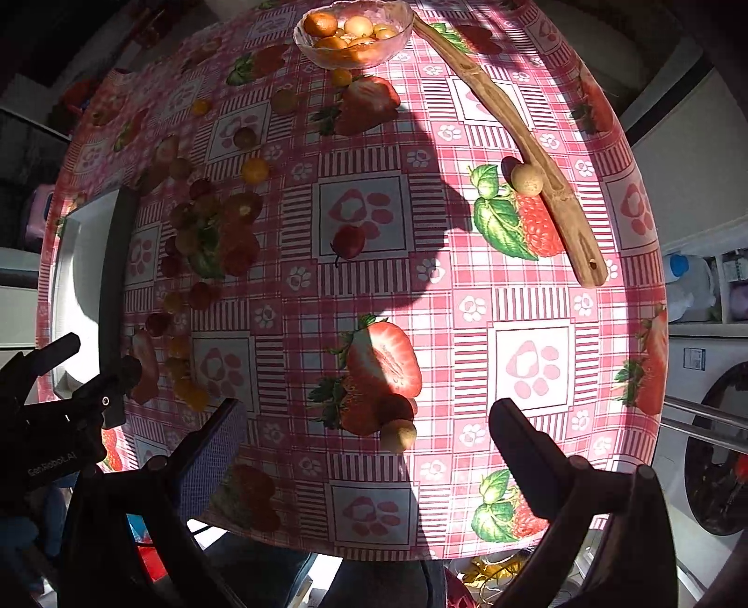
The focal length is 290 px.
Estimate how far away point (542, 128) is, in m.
0.183
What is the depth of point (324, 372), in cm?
20.7
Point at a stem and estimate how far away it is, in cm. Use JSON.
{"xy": [336, 260], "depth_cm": 20.8}
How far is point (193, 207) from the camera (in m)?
0.210
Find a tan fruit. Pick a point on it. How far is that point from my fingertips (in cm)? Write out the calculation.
Where the fingertips would meet: pixel (369, 398), depth ≈ 12.9 cm
Tan fruit: pixel (398, 435), depth ≈ 17.9 cm
Ahead = object depth - fingertip depth = 17.9 - 12.9 = 5.0 cm
Right of the fingertips ≈ 1.9 cm
Down from the fingertips ≈ 4.1 cm
Total distance = √(ahead² + right² + down²) = √(5.0² + 1.9² + 4.1²) = 6.7 cm
